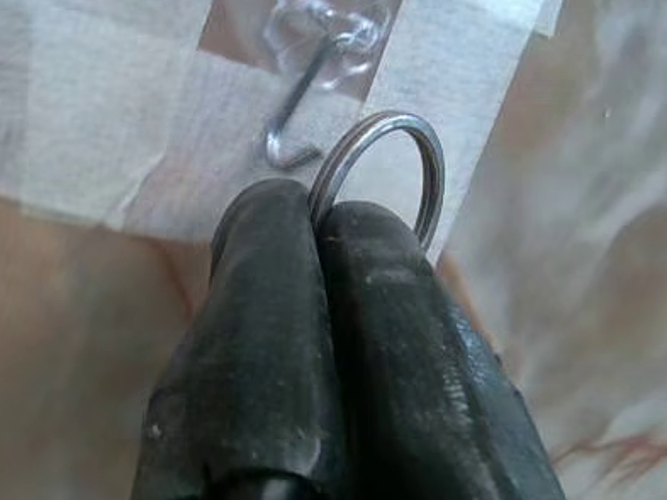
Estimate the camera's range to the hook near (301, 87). 0.115 m
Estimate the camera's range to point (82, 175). 0.104 m
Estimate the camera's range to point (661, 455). 0.261 m
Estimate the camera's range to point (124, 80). 0.100 m
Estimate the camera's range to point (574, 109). 0.151 m
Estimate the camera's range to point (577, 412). 0.217 m
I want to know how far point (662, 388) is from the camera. 0.236 m
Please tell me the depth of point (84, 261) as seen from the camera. 0.112 m
